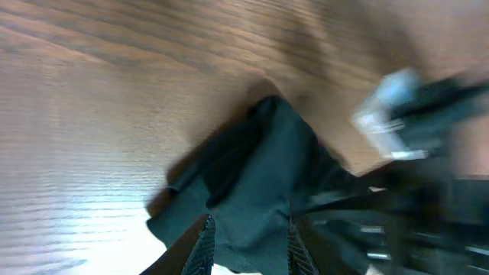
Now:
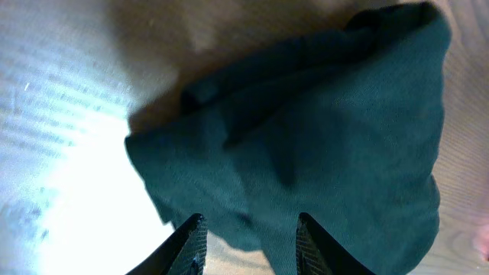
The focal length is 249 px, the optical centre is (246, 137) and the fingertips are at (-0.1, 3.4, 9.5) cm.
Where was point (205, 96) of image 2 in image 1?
[178, 187]
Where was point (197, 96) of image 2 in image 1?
[174, 186]
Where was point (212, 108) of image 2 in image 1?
[188, 186]
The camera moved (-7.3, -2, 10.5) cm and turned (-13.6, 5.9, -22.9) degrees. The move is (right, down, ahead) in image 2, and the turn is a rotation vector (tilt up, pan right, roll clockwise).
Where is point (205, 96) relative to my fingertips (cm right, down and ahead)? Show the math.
Same point in image 1: (178, 187)
Lens distortion: small
With the camera's turn undone = (178, 187) rotated by (13.6, -5.9, 22.9) degrees = (148, 93)
Disparity in x = 148 - 205 = -57 px
Pixels from centre = 148 - 246 = -98 px
Depth = (focal length × move right - pixels from centre × move ahead) / disparity = (249 × (-7.3) - (-98) × 10.5) / (-57) = (-1817.7 - (-1029)) / (-57) = -788.7 / (-57) = 13.8 cm
Right of the camera = (x - centre x) × depth / focal length = (205 - 246) × 13.8 / 249 = -2.3 cm
Down from the camera = (y - centre y) × depth / focal length = (96 - 137) × 13.8 / 249 = -2.3 cm
From the fingertips = (right, down, depth) - fingertips = (-2.3, -2.3, 13.8) - (-0.1, 3.4, 9.5) = (-2.2, -5.7, 4.3) cm
Between the fingers? no
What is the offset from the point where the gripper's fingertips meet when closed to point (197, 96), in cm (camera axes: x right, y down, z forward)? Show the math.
Same point in image 1: (174, 186)
Lens distortion: small
With the camera's turn undone = (174, 186) rotated by (13.6, -5.9, 22.9) degrees = (144, 90)
Disparity in x = 144 - 197 = -53 px
Pixels from centre = 144 - 246 = -102 px
Depth = (focal length × move right - pixels from centre × move ahead) / disparity = (249 × (-7.3) - (-102) × 10.5) / (-53) = (-1817.7 - (-1071)) / (-53) = -746.7 / (-53) = 14.1 cm
Right of the camera = (x - centre x) × depth / focal length = (197 - 246) × 14.1 / 249 = -2.8 cm
Down from the camera = (y - centre y) × depth / focal length = (96 - 137) × 14.1 / 249 = -2.3 cm
From the fingertips = (right, down, depth) - fingertips = (-2.8, -2.3, 14.1) - (-0.1, 3.4, 9.5) = (-2.7, -5.7, 4.6) cm
Between the fingers? no
